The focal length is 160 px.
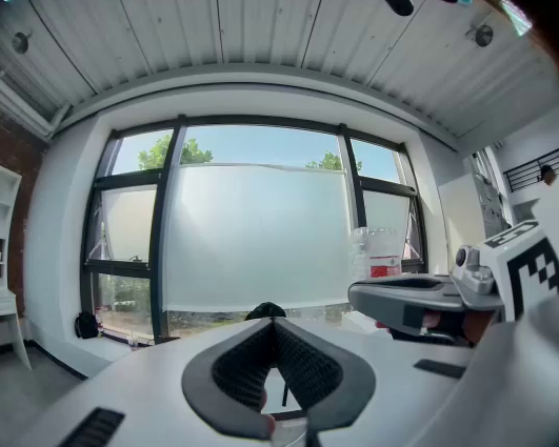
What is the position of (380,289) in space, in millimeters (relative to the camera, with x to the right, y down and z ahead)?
(90, 56, 120)

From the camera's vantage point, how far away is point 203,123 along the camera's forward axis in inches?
54.07

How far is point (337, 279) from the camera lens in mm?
1273

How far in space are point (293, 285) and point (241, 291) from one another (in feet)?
1.346

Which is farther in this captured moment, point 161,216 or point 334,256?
point 334,256

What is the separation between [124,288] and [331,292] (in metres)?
1.807

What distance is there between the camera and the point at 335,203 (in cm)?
141.8

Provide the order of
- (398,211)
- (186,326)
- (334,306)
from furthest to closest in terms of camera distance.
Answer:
(398,211) → (334,306) → (186,326)

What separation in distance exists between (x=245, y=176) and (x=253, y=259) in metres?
0.707

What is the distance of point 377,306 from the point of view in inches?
4.48

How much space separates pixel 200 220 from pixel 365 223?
1389mm

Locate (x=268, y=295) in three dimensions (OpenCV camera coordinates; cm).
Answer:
(-7.8, 55.6, 115.3)

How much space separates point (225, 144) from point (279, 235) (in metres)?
0.984

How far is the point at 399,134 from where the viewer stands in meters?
1.558

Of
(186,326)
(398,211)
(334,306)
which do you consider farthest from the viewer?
(398,211)

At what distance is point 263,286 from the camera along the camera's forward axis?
3.809 feet

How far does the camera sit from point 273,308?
0.920 metres

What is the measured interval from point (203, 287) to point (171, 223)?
23.31 inches

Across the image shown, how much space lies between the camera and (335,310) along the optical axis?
1.212m

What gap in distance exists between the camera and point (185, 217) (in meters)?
1.175

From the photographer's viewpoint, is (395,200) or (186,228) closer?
(186,228)

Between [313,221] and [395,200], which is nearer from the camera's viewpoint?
[313,221]

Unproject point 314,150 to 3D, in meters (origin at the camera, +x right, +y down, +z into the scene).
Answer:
(0.346, -0.723, 1.516)
